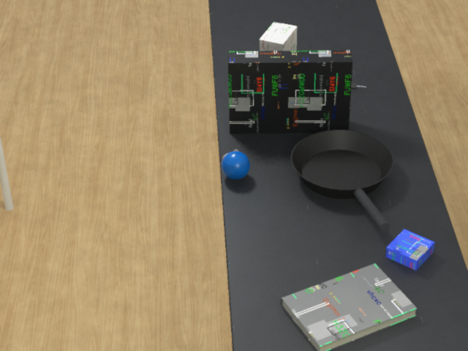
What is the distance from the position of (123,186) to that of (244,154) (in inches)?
54.88

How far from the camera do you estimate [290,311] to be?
2.111 meters

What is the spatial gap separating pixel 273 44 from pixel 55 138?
1591mm

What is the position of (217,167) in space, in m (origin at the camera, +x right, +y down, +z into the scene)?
(-0.060, -0.031, 3.872)

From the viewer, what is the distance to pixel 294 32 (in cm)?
271.5

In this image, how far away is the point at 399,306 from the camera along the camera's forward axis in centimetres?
210.6

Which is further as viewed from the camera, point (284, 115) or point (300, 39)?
point (300, 39)

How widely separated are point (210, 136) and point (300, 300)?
1.961 meters

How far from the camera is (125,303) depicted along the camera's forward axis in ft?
10.842

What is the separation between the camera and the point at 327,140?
2.560 meters

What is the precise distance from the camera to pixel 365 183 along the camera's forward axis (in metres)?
2.456

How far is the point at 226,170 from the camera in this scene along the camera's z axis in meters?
2.448

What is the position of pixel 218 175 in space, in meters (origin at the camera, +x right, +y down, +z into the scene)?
(-0.057, 0.001, 3.829)

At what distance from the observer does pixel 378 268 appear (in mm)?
2195

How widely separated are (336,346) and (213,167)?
74.11 inches

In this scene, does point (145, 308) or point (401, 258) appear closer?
point (401, 258)

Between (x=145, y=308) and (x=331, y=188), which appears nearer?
(x=331, y=188)

